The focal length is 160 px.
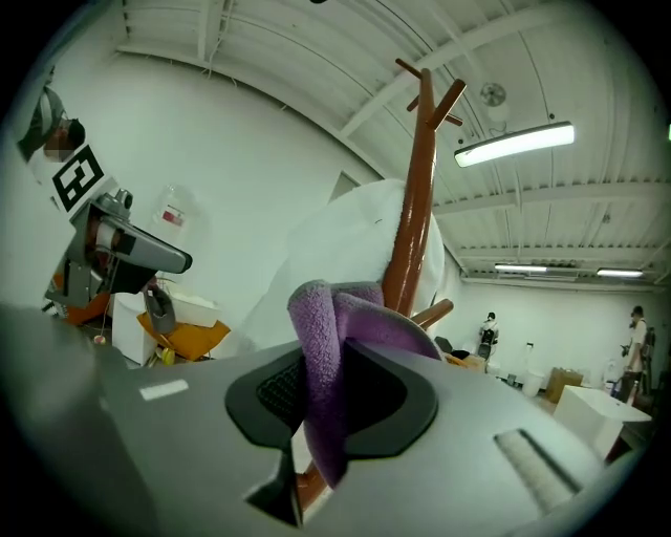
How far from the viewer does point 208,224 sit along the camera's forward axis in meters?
1.062

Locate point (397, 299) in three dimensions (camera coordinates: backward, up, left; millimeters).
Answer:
(-125, -31, -51)

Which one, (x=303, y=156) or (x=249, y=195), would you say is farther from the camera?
(x=303, y=156)

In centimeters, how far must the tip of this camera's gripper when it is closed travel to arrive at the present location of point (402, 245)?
9.5

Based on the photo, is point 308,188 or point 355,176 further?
point 355,176

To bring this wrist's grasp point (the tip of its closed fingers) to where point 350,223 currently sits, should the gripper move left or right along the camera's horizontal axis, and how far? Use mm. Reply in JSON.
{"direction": "right", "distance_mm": 21}

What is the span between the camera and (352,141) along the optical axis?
5.098 ft

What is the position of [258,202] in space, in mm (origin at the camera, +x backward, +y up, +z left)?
(-1280, 530, 692)

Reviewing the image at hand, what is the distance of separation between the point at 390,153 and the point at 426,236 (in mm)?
2141

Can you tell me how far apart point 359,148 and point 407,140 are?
0.563m

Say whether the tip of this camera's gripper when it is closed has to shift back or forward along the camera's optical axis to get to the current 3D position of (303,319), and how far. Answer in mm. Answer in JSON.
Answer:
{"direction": "back", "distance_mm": 25}

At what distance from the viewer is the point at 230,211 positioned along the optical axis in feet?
3.792

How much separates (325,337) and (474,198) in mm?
2760

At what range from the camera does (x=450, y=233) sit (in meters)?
2.769

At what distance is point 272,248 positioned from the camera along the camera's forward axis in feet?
4.446

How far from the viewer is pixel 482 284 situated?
300.1cm

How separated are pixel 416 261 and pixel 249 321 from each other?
4.875ft

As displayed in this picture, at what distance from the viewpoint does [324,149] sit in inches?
63.23

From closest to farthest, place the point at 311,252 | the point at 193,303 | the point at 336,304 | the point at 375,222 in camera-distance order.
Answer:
the point at 336,304
the point at 375,222
the point at 311,252
the point at 193,303

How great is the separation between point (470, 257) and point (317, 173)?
138.00 inches

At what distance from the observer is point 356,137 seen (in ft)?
5.169

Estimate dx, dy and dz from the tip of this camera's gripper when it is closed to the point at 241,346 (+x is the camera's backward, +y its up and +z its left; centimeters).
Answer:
(-109.0, -70.4, 83.9)

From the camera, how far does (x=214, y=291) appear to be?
109.9 cm

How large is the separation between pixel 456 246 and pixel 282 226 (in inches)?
143.76

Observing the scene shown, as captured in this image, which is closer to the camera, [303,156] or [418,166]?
[418,166]

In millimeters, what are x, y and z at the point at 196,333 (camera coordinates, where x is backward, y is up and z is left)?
(-654, -387, 762)

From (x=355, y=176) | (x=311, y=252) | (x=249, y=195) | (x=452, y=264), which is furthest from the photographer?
(x=452, y=264)
